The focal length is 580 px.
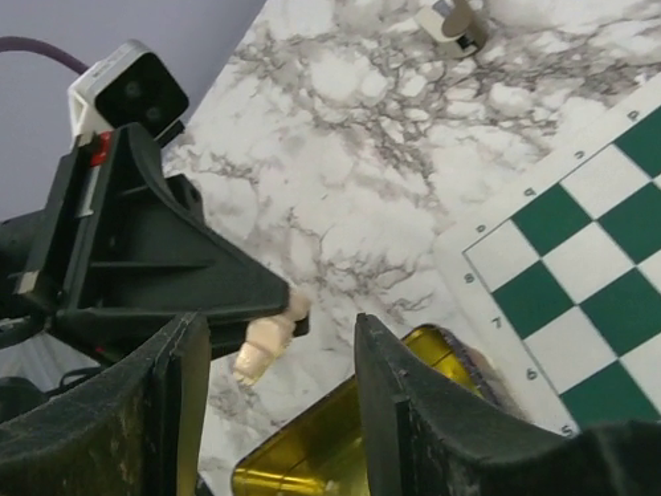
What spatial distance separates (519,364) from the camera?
13.27 inches

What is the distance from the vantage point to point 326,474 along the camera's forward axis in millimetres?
380

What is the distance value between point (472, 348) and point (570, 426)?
7.2 cm

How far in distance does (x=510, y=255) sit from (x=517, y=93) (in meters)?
0.126

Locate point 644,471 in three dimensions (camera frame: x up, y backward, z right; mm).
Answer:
(-13, -33, 18)

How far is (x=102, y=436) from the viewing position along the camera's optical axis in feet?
0.244

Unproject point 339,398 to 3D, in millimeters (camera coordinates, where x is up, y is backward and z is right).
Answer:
(-91, -346, 5)

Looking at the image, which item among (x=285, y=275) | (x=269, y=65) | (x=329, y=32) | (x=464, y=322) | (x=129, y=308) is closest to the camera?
(x=129, y=308)

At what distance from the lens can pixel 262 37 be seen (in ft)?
2.153

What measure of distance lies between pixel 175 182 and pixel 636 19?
1.037 ft

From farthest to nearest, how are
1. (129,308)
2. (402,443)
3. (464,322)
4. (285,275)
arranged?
(285,275), (464,322), (129,308), (402,443)

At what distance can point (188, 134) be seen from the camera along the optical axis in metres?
0.670

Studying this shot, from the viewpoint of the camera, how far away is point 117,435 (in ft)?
0.259

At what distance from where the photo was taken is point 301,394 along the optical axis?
1.390 ft

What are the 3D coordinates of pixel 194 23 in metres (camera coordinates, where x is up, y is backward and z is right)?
(0.275, -0.698, -0.168)

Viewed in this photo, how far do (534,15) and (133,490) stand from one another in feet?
1.467

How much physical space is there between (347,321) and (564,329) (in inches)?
6.01

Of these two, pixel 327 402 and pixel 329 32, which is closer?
pixel 327 402

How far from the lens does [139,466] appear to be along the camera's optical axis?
90 millimetres

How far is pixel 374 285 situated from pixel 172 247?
21.7 cm

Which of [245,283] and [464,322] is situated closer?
[245,283]

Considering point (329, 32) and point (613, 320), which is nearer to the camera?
point (613, 320)

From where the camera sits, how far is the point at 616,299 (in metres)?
0.321
